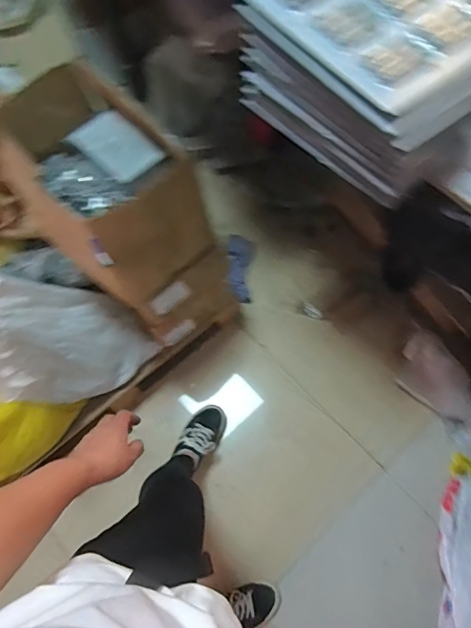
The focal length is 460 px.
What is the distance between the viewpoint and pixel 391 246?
1459 mm

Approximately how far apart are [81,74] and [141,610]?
3.678 ft

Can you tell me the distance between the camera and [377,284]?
1.50m

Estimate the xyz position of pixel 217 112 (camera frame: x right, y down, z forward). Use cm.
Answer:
(-6.2, -77.8, 186.0)

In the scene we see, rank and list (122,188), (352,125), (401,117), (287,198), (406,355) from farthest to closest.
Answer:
(287,198), (406,355), (122,188), (352,125), (401,117)

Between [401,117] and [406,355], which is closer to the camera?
[401,117]

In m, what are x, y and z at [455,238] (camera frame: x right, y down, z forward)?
(0.650, -0.219, 1.332)

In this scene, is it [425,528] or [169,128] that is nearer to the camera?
[425,528]

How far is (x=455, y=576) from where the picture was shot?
1.14m

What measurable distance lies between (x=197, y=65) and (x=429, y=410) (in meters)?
1.43

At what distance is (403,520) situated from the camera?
1312mm

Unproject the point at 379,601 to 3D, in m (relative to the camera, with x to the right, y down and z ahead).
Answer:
(0.408, 0.811, 1.244)

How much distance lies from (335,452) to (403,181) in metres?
0.95

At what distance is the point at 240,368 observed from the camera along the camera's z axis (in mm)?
1533

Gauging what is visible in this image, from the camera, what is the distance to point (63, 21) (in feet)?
7.35

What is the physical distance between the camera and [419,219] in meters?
1.39

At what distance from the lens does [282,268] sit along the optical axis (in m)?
1.64

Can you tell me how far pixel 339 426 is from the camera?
1452 millimetres

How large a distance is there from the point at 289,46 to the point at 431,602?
1.39 m

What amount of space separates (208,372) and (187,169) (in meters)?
0.78

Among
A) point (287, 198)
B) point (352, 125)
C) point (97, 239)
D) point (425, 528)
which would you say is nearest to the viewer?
point (352, 125)

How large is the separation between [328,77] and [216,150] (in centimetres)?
112.0

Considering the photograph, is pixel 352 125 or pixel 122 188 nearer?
pixel 352 125
